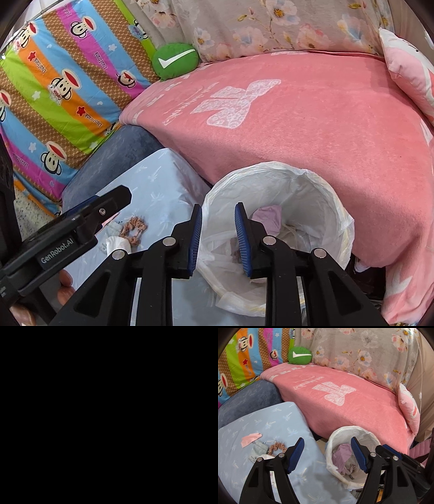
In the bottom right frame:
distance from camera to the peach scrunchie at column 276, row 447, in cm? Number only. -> 23.3
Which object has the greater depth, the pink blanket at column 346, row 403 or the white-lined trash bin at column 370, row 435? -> pink blanket
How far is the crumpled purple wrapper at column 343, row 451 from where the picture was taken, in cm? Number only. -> 35.8
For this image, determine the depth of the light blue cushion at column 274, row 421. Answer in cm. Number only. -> 32.0
